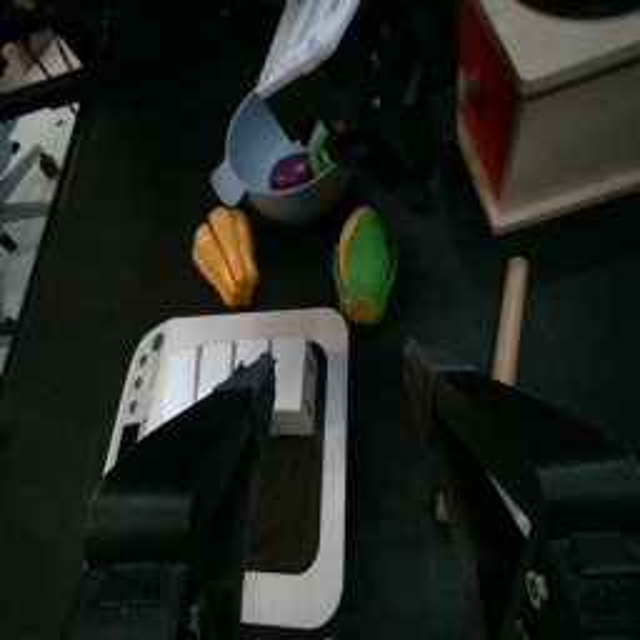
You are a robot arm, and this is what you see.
the orange ridged toy vegetable est. width = 4.5 cm
real distance the white toy keyboard at pixel (293, 388) to the orange ridged toy vegetable at pixel (226, 258) = 11.1 cm
closest to lens, the orange ridged toy vegetable or the red-and-white box = the red-and-white box
distance between the blue bowl at pixel (271, 148) and the red-and-white box at pixel (566, 103) = 21.3 cm
